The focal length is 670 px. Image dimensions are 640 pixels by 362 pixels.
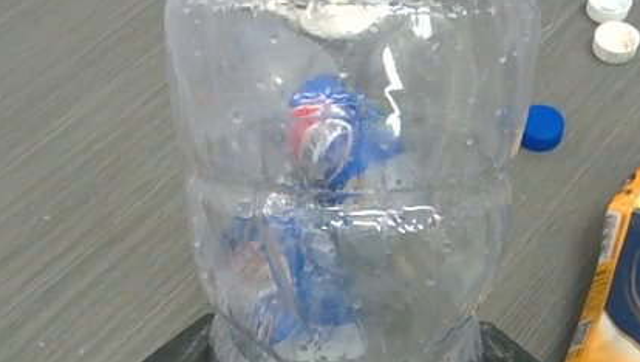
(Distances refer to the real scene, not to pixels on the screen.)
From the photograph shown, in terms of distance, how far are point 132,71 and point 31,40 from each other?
94 mm

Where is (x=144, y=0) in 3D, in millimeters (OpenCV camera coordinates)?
(-137, -140, 552)

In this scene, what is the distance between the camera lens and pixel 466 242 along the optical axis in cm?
11.0

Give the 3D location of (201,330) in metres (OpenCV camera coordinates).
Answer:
(-0.024, 0.030, 0.134)

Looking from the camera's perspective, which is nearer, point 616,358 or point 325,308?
point 325,308

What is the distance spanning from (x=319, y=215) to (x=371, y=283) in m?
0.014

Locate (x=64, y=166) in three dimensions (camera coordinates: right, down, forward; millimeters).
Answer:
(-168, -9, 454)

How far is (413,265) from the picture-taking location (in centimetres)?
10.6

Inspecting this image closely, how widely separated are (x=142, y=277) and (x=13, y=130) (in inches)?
6.44

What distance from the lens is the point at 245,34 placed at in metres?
0.106

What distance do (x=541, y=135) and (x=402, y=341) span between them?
1.112 feet

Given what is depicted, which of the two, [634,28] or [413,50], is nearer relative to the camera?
[413,50]

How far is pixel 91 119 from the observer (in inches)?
18.80

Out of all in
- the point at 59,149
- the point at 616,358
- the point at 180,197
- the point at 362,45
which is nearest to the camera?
the point at 362,45

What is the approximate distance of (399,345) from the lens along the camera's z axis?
10.9cm

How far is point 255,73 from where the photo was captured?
10.6cm

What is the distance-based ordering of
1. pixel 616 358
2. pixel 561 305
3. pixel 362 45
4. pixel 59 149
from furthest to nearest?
pixel 59 149, pixel 561 305, pixel 616 358, pixel 362 45

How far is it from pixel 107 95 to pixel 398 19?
423 mm

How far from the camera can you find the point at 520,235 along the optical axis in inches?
15.29

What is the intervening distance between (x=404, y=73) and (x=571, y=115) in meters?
0.372

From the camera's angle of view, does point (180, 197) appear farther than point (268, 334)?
Yes

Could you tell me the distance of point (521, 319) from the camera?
356 millimetres

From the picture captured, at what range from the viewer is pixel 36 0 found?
56.4cm
